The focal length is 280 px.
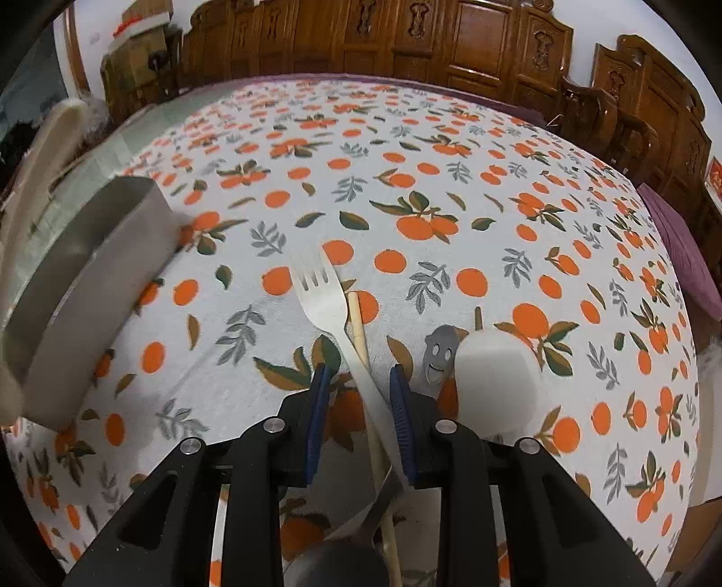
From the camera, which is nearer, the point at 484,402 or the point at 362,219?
the point at 484,402

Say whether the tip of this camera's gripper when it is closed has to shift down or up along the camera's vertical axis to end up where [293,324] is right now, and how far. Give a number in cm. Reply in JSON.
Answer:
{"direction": "up", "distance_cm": 2.6}

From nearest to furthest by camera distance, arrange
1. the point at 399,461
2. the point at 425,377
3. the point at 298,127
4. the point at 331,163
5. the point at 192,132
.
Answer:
the point at 399,461 < the point at 425,377 < the point at 331,163 < the point at 298,127 < the point at 192,132

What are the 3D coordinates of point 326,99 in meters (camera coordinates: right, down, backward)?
(-0.052, -0.326, -0.352)

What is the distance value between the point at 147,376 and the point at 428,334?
0.553 ft

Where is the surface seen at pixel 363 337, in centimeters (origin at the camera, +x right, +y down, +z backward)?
(0.2, 1.7, -14.3)

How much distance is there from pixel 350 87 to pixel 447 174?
1.115 feet

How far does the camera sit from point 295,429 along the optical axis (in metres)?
0.07

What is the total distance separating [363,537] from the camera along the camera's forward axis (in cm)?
8.9

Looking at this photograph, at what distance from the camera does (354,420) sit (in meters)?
0.12

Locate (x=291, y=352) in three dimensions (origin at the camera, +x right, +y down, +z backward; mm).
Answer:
(-35, 25, -140)

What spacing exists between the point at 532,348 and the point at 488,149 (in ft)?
0.81

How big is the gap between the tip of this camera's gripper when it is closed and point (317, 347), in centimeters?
3.0

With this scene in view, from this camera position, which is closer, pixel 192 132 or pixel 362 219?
pixel 362 219

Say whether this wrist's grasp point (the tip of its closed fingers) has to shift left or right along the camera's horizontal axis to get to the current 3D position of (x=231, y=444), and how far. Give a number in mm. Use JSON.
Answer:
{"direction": "left", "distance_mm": 38}

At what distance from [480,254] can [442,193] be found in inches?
2.73

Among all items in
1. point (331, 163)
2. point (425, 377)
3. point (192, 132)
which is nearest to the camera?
point (425, 377)

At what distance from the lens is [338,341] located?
0.14 m

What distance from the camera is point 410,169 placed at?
0.748ft

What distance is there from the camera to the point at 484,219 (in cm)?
19.4

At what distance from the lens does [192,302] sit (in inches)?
6.15

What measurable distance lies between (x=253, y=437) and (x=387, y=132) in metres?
0.32

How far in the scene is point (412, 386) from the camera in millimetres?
130

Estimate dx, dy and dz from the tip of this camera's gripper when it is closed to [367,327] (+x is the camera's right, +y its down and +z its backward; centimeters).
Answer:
(0.3, -2.4, -1.8)

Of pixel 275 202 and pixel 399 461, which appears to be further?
pixel 275 202

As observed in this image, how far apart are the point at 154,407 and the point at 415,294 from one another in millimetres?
168

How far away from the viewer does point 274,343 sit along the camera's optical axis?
14.2 cm
